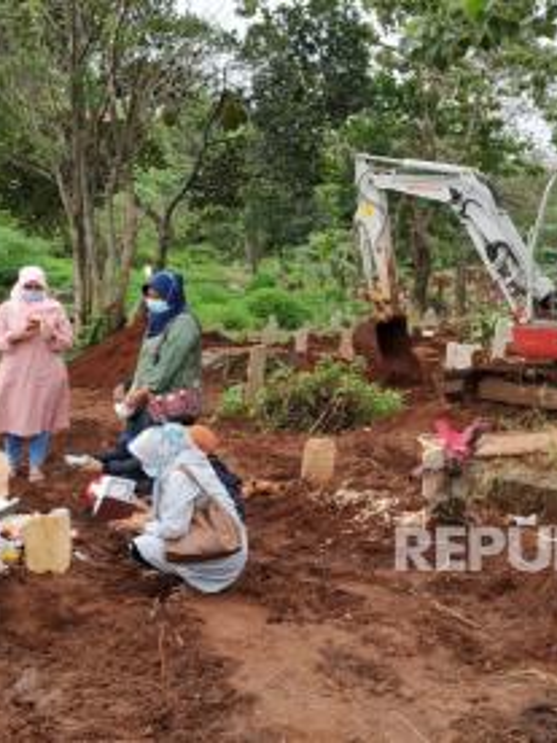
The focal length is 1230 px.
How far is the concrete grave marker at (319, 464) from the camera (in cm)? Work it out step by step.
Opposite edges: (319, 436), (319, 486)
Real span parallel to the image plane ≈ 34.4 cm
Apparent span = 486 - 436 = 50 px
Depth = focal length · real span / apparent span = 1230 · 34.4 / 50 = 846.2 cm
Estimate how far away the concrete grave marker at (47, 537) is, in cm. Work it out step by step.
Opposite edges: (54, 508), (54, 574)
Real span parallel to the image plane ≈ 32.3 cm
Apparent span = 574 - 508 = 66 px
Depth = focal length · real span / apparent span = 1230 · 32.3 / 66 = 602.0 cm
